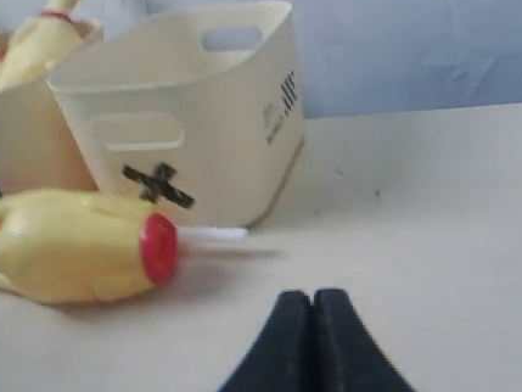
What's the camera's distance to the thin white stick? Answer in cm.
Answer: 51.3
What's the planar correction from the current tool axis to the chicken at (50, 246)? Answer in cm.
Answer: left: 18.3, down: 12.8
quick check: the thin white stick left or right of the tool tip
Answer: left
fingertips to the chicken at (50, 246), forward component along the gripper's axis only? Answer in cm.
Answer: 28.6
